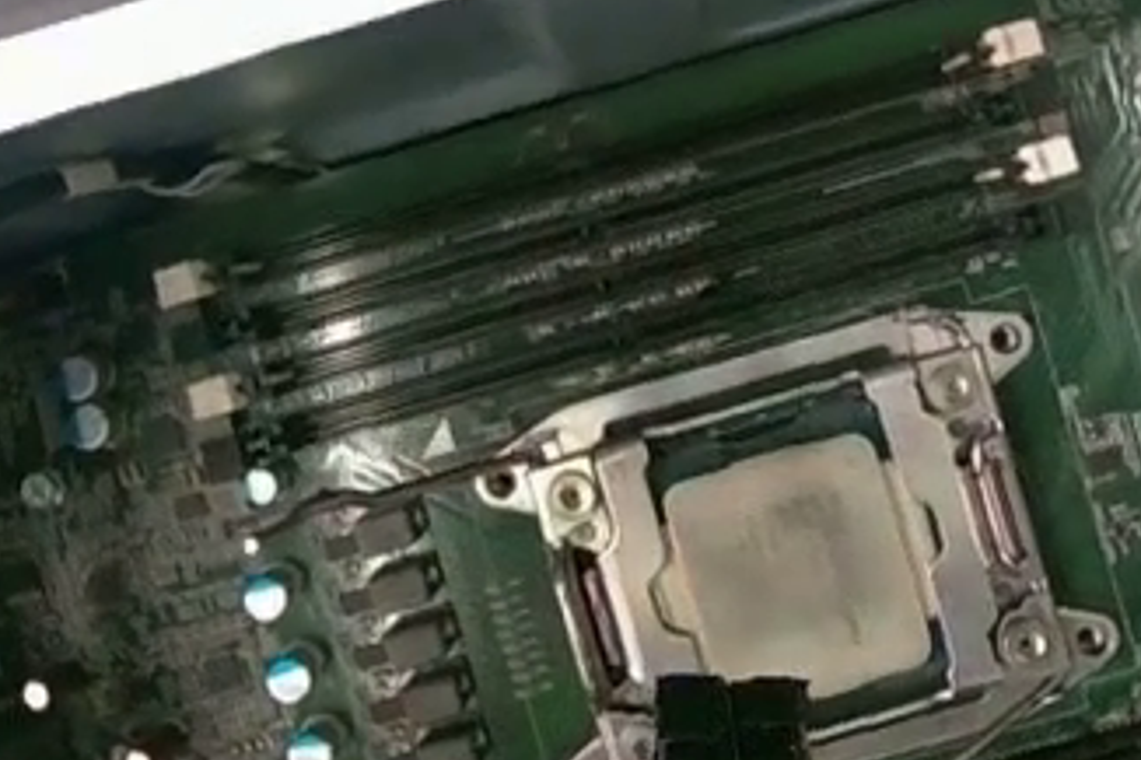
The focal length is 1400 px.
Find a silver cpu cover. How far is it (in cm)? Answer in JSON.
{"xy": [806, 513], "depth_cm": 24.1}
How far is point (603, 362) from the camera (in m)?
0.25
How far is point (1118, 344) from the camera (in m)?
0.25
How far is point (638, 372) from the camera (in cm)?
25.0
